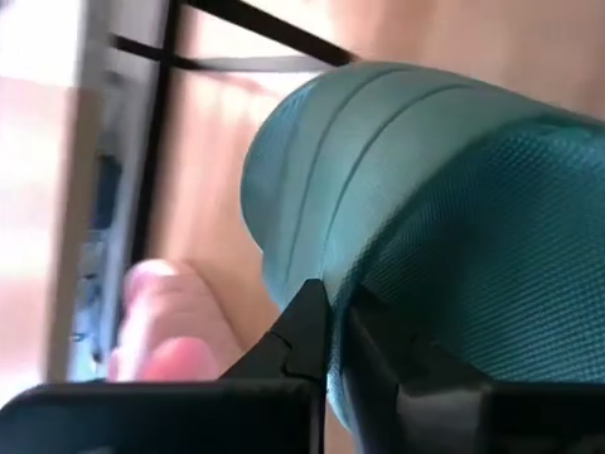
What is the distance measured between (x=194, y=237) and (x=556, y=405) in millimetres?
352

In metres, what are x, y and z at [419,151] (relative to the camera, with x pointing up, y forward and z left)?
(0.015, 0.084, -0.024)

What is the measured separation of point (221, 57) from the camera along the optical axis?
34.0 centimetres

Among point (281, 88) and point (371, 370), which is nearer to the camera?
point (371, 370)

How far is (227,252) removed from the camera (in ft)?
1.079

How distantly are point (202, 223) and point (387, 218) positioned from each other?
29.3 cm

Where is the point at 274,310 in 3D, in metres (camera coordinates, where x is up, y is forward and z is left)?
(-0.058, 0.284, 0.020)

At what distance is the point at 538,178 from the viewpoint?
0.103 meters

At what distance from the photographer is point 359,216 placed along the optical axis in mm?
91

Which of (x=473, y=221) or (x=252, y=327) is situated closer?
(x=473, y=221)

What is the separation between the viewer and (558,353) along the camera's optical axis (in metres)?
0.106

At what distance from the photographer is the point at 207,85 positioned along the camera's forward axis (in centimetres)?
35.4

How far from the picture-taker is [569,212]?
0.101 metres

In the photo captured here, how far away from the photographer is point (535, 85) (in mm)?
170

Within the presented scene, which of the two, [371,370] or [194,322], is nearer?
[371,370]

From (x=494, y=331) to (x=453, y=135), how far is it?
0.063 m

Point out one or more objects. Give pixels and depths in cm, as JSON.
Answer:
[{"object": "ribbed strap", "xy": [337, 140], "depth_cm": 10.9}]

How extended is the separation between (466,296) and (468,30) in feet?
0.450
